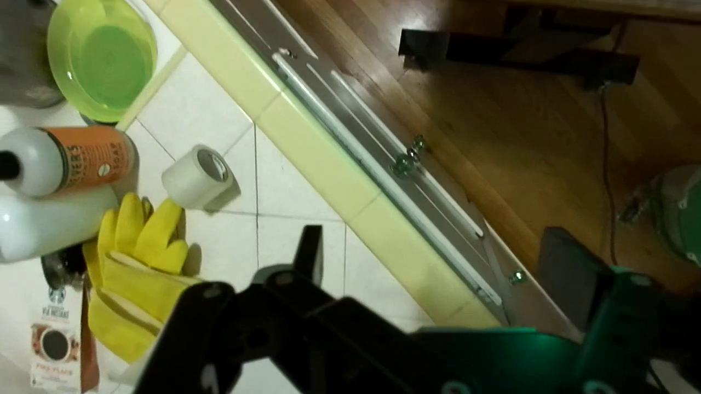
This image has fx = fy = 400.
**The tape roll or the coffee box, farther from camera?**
coffee box

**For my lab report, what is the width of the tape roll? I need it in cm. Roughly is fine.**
7

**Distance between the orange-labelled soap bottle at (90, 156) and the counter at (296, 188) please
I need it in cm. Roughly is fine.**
22

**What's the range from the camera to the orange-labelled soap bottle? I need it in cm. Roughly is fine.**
43

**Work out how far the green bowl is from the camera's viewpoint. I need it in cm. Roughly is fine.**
62

